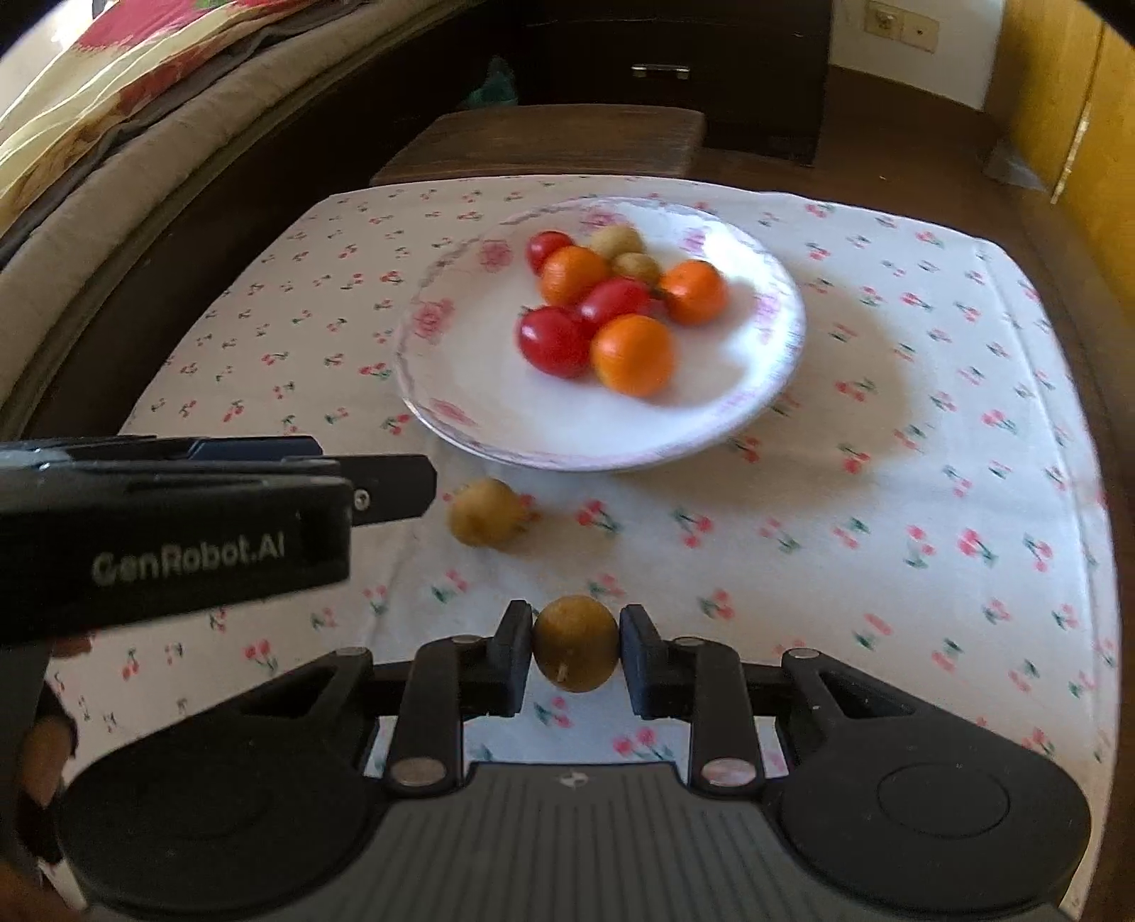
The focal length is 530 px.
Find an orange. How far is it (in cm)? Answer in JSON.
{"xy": [632, 350], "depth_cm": 20.6}
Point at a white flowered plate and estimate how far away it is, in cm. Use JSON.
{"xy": [467, 379], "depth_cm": 23.9}
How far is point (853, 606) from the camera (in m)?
0.17
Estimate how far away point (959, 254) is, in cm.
25.9
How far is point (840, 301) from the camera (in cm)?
25.0
